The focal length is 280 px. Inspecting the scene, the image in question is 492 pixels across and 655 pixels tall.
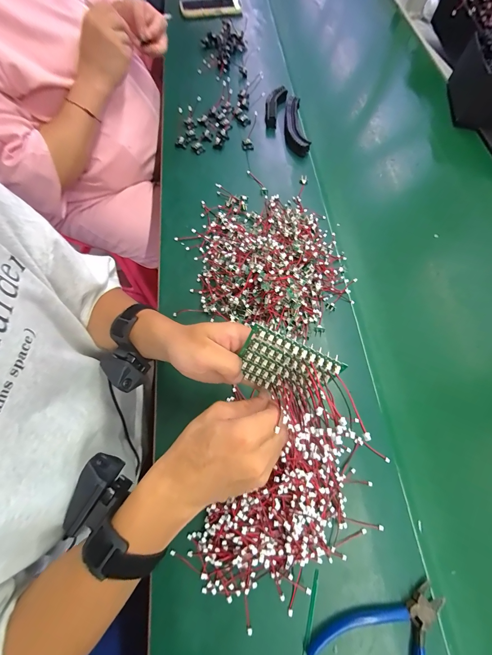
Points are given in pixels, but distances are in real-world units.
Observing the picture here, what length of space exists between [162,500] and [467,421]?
46.9cm

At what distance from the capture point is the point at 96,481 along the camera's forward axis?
239mm

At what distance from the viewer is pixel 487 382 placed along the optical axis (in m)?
0.45

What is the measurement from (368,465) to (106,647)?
581 millimetres

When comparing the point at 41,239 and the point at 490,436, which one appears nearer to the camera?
the point at 41,239

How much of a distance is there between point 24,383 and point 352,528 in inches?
14.36

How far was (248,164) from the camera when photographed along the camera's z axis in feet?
1.82

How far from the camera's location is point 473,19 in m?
0.64

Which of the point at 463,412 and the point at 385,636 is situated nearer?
the point at 385,636

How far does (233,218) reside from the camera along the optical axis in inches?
19.02

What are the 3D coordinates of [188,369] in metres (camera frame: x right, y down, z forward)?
(-0.054, 0.040, 0.262)

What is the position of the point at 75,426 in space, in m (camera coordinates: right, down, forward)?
(-0.178, 0.103, 0.287)

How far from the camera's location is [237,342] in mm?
260

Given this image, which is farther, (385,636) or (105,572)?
(385,636)

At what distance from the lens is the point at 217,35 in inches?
27.32

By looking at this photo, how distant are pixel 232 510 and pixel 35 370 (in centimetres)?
23.9

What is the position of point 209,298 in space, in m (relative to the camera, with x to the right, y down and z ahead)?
(-0.056, -0.045, 0.423)

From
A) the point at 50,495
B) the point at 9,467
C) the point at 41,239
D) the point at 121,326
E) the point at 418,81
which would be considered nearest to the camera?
the point at 9,467

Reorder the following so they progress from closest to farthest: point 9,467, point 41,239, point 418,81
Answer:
point 9,467, point 41,239, point 418,81

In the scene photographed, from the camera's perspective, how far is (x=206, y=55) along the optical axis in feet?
2.24

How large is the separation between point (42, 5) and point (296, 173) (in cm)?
51.4

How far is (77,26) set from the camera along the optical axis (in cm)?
49.2

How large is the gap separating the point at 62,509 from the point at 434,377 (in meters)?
0.57
